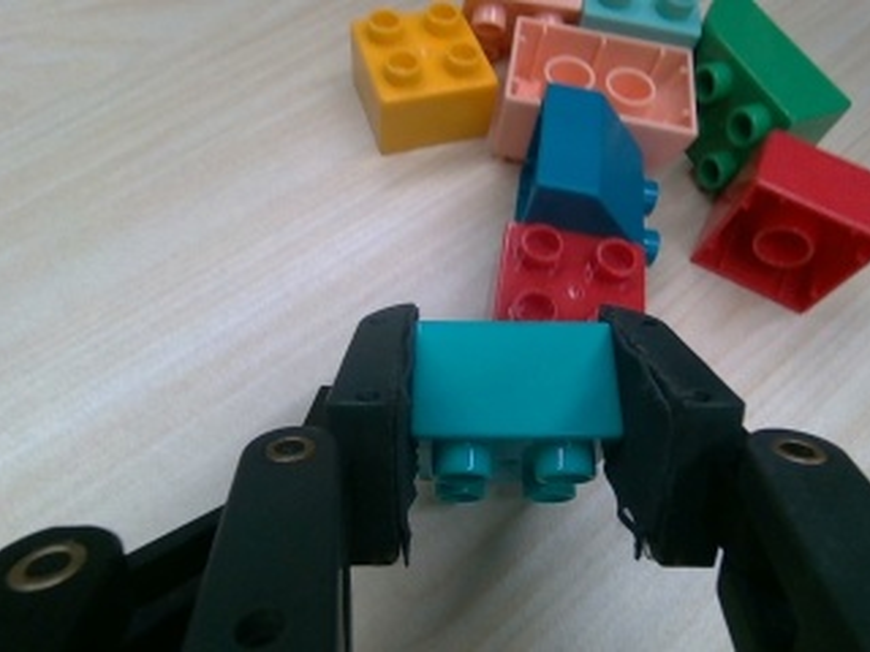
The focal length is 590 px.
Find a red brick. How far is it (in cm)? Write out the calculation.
Pixel: (569, 273)
Endpoints: (498, 271), (645, 271)
Size in pixels = 645 - 498 = 147 px
True size ≈ 3.2 cm
Depth = focal length * true size / size in pixels = 590 * 3.2 / 147 = 12.8 cm
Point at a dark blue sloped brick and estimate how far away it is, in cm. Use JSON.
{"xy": [585, 169], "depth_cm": 12.4}
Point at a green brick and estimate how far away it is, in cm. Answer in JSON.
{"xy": [757, 88], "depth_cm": 14.4}
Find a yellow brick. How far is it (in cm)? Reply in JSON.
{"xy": [422, 74], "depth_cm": 14.9}
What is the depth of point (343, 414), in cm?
7.3
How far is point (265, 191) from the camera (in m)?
0.153
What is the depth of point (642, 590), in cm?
11.6
